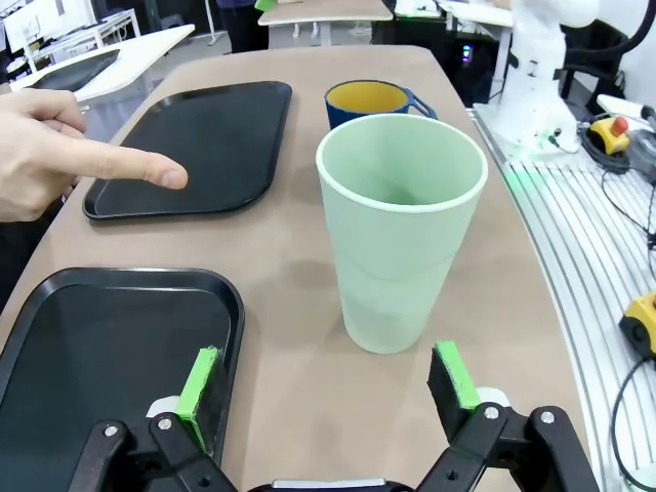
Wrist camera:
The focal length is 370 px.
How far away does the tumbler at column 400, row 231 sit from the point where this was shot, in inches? 6 in
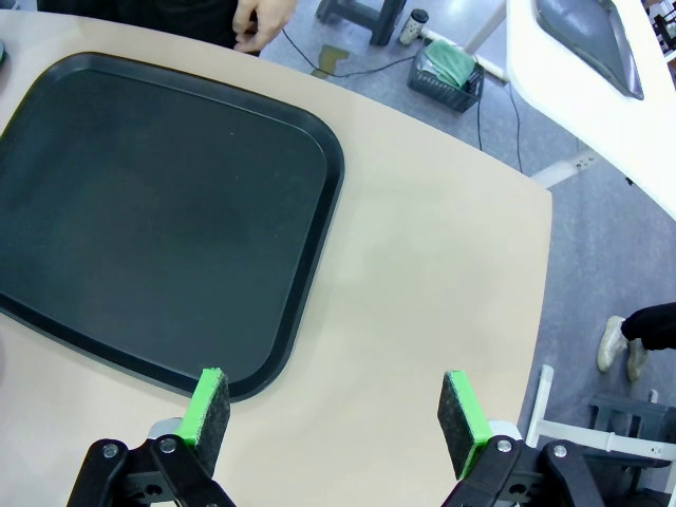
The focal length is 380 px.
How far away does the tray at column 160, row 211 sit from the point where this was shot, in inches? 12 in
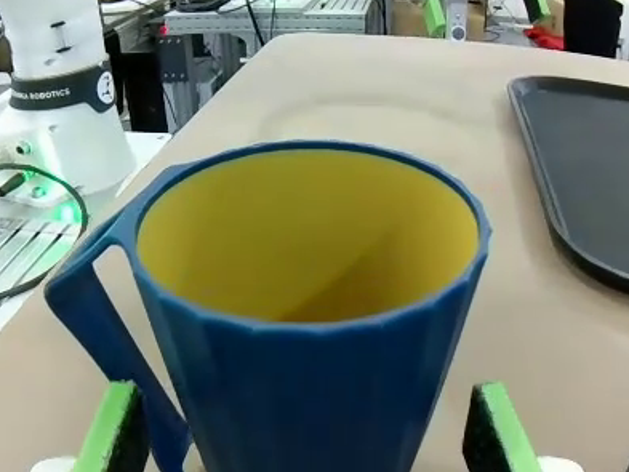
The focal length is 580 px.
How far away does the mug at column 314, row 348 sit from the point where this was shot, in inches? 4 in
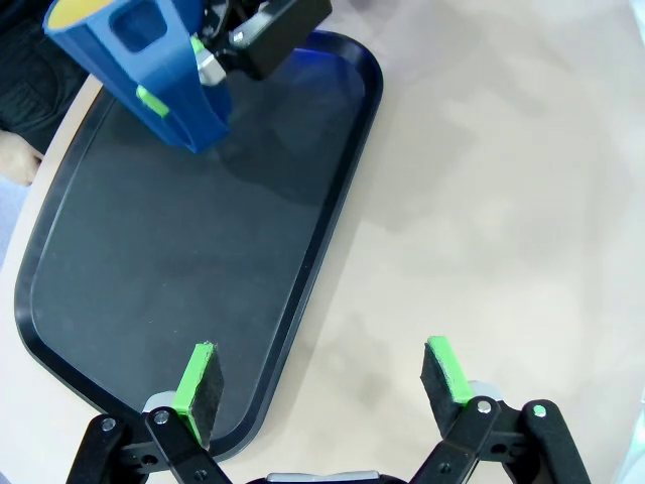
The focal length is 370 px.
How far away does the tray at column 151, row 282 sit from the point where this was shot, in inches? 10 in
